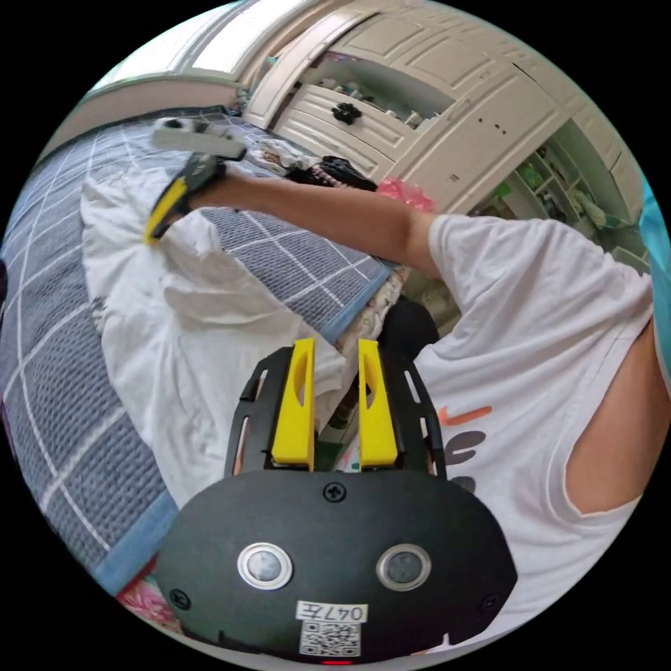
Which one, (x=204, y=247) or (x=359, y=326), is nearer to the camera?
(x=204, y=247)

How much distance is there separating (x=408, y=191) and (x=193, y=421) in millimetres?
1169

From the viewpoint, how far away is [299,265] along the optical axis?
414 mm

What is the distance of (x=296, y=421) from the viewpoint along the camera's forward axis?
0.072m

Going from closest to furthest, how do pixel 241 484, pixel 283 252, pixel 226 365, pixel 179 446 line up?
1. pixel 241 484
2. pixel 179 446
3. pixel 226 365
4. pixel 283 252

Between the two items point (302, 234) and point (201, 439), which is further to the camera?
point (302, 234)

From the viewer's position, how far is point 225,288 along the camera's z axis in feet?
0.844

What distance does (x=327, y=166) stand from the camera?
675 millimetres

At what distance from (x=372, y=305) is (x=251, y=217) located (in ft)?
1.283

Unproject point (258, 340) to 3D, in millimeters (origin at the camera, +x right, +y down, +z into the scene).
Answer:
(-106, -1, 246)

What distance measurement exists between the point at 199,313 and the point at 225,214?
0.313 meters

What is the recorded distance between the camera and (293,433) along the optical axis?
0.223ft

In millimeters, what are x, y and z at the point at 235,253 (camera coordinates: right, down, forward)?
(-201, -170, 329)

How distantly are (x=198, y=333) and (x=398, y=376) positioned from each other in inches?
9.18

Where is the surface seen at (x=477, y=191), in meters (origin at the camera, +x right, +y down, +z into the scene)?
(0.755, -0.811, 0.719)

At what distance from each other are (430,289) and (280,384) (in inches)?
65.05

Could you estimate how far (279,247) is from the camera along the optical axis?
0.410 meters

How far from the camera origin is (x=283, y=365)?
0.096 metres

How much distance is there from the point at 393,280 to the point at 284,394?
2.241 feet

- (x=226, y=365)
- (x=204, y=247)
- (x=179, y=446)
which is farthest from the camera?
(x=204, y=247)

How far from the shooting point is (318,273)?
0.435 m

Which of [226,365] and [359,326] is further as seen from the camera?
[359,326]

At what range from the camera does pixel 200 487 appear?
0.411 ft
